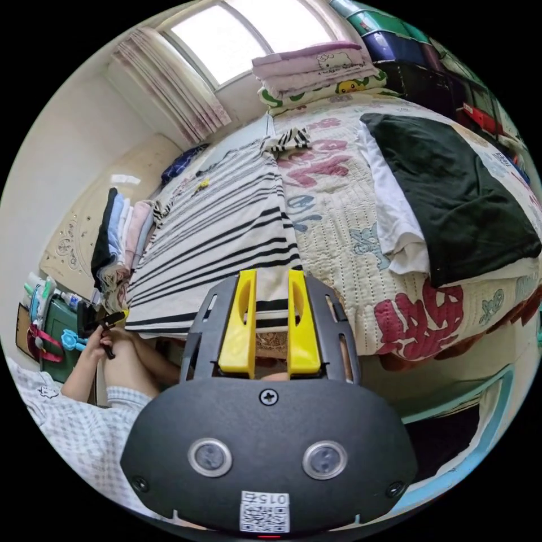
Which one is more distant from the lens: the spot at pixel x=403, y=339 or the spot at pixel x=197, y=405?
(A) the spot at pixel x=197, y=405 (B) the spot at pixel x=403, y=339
(B) the spot at pixel x=403, y=339
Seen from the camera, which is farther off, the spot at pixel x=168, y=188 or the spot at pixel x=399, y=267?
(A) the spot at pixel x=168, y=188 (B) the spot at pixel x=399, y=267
(A) the spot at pixel x=168, y=188
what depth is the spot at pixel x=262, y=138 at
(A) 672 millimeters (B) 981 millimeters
(A) 672 millimeters
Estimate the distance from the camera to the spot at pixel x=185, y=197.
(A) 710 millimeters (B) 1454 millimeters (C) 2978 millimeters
(A) 710 millimeters
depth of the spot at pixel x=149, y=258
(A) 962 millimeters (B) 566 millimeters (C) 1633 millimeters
(B) 566 millimeters
